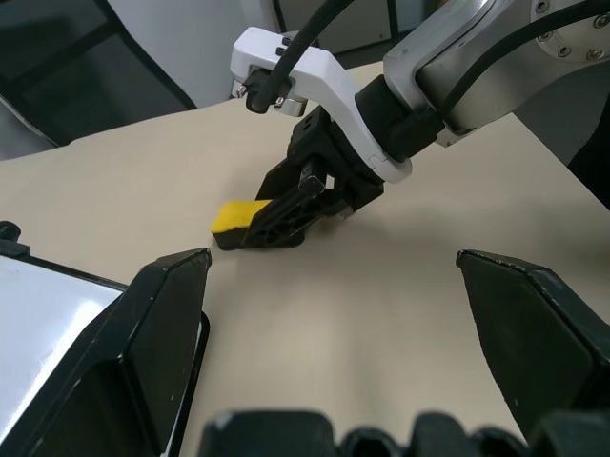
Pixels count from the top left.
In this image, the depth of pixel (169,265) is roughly 3.0 inches.
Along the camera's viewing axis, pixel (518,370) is 2.9 inches out.
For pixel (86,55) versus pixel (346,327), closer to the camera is pixel (346,327).
